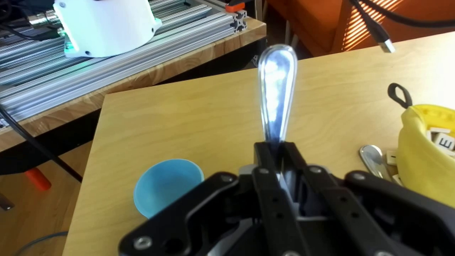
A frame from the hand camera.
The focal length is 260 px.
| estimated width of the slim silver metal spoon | 2.0 cm. |
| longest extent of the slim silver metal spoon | 6.0 cm. |
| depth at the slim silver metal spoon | 15.8 cm. |
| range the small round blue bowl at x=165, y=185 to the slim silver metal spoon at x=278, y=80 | 18.2 cm. |
